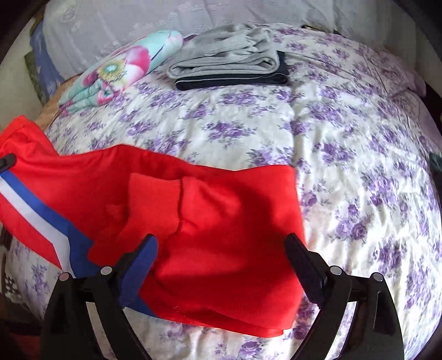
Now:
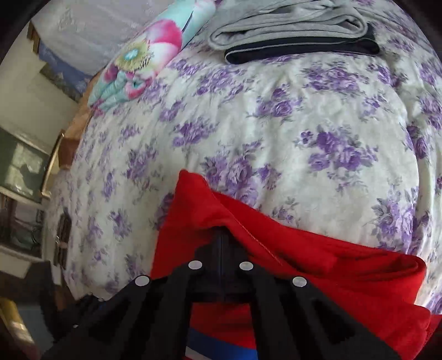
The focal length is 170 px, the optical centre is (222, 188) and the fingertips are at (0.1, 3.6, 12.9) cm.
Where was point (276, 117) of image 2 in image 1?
[195, 117]
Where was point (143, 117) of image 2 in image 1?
[108, 117]
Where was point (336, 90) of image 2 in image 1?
[237, 104]
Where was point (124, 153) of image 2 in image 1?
[88, 140]
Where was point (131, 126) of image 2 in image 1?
[97, 123]
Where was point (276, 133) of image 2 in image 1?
[193, 125]
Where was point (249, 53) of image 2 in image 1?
[191, 83]
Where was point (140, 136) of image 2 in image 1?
[103, 130]
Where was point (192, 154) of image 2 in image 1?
[140, 139]
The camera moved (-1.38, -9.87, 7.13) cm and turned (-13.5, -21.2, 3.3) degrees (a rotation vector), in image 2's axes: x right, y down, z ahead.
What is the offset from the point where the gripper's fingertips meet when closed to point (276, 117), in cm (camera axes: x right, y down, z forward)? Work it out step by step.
Match in image 1: (195, 117)
Lens distortion: noticeable, but triangulation still works here
With the camera's turn undone = (195, 117) rotated by (13.5, 21.2, -3.3) degrees = (254, 63)
Disparity in y = 63 − 117 = -54 px
Pixels from centre = 63 − 188 = -125 px
Depth = (focal length × move down − pixels from centre × move ahead) / disparity = (170 × (-9.87) − (-125) × 7.13) / (-54) = (-1677.9 − (-891.25)) / (-54) = -786.65 / (-54) = 14.6 cm
Right of the camera ≈ 5.2 cm
Down from the camera ≈ -6.8 cm
From the fingertips = (right, down, depth) − fingertips = (5.2, -6.8, 14.6) − (0.1, 3.6, 12.9) = (5.1, -10.4, 1.7) cm
Would closing now pinch that exact spot? no
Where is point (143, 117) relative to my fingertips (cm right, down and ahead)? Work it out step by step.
Match in image 1: (108, 117)
Lens distortion: too large to triangulate
Depth by eye ≈ 25.8 cm
Right of the camera ≈ -13.9 cm
Down from the camera ≈ -12.6 cm
From the fingertips = (right, down, depth) − fingertips = (-13.9, -12.6, 25.8) − (0.1, 3.6, 12.9) = (-14.0, -16.2, 12.9) cm
Would closing now pinch that exact spot? no
